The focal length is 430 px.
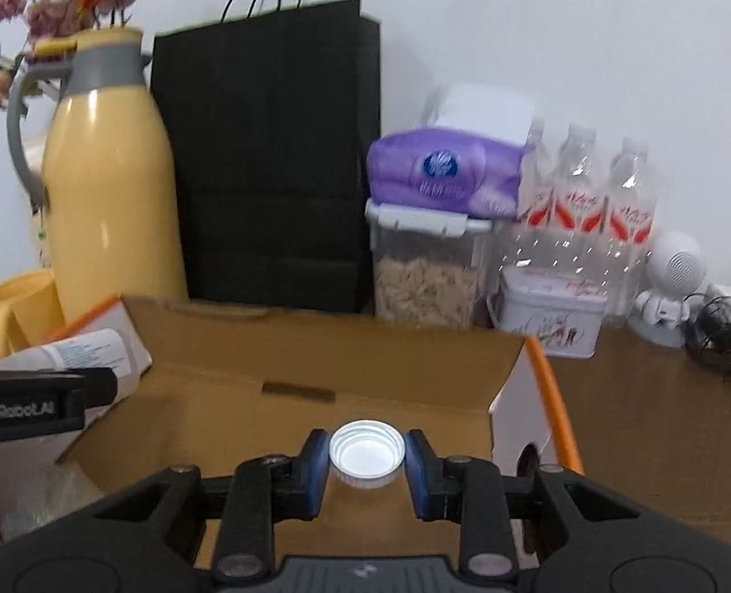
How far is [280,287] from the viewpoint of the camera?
439 millimetres

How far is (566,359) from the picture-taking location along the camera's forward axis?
375mm

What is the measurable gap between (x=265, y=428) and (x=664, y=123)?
0.53 m

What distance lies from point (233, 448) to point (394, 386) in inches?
4.72

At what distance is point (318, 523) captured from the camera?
0.21 meters

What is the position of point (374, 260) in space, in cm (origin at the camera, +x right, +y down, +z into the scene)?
(0.9, -3.4, 40.0)

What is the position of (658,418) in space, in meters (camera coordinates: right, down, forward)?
(0.249, 0.096, 0.287)

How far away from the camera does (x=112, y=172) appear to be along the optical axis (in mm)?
299

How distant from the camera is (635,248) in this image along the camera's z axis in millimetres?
399

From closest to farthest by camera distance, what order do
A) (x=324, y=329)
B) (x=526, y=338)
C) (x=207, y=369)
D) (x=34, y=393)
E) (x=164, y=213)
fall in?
(x=34, y=393) → (x=526, y=338) → (x=324, y=329) → (x=207, y=369) → (x=164, y=213)

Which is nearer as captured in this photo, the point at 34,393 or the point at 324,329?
the point at 34,393

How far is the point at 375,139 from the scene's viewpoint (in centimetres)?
40.1

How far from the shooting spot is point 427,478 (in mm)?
99

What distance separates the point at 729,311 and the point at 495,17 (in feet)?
1.43

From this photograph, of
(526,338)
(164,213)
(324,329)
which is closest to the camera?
(526,338)

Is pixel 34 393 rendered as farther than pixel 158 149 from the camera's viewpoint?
No

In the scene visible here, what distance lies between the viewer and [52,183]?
0.920ft

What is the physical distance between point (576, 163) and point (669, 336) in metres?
0.23

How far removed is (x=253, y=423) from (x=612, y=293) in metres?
0.41

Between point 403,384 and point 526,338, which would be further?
point 403,384

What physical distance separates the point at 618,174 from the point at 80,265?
550 millimetres

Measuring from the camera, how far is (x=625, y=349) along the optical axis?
39.5 centimetres

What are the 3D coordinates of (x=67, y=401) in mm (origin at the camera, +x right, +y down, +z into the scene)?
(-105, 34, 119)
